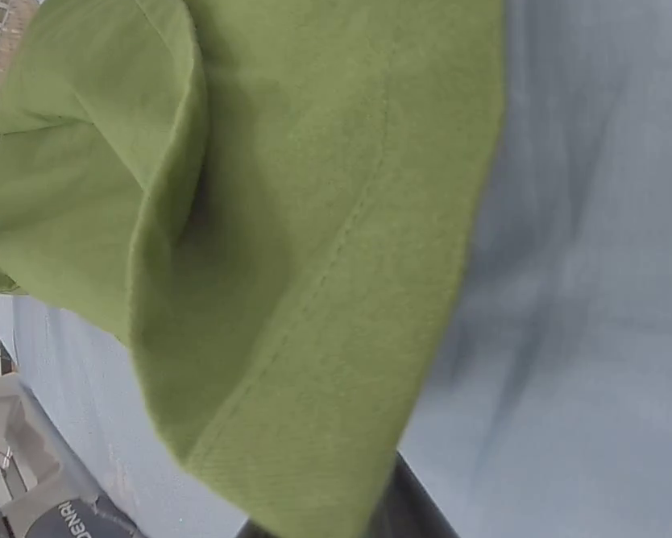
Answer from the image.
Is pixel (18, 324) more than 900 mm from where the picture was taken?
no
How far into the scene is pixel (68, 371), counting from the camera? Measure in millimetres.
294 mm or so.
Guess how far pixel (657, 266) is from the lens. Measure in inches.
Estimated at 2.8 in.
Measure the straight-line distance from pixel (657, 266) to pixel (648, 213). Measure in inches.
It comes to 0.4 in.
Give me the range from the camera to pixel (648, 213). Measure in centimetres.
Close to 7.3 cm.
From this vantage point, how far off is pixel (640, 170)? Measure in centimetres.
I'd say 7.3 cm.
